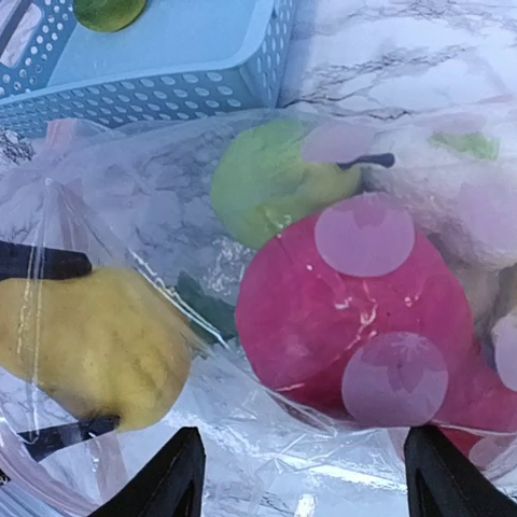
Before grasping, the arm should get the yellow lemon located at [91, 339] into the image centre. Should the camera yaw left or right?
left
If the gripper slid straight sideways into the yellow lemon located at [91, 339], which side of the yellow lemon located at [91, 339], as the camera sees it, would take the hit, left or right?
right
